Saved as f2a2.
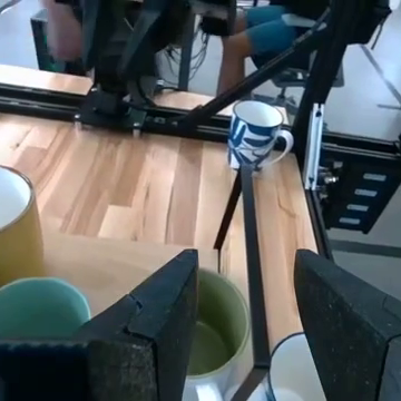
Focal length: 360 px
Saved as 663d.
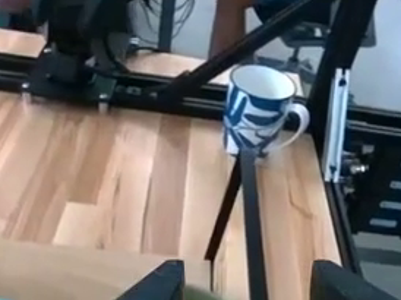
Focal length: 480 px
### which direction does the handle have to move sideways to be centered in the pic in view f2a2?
left

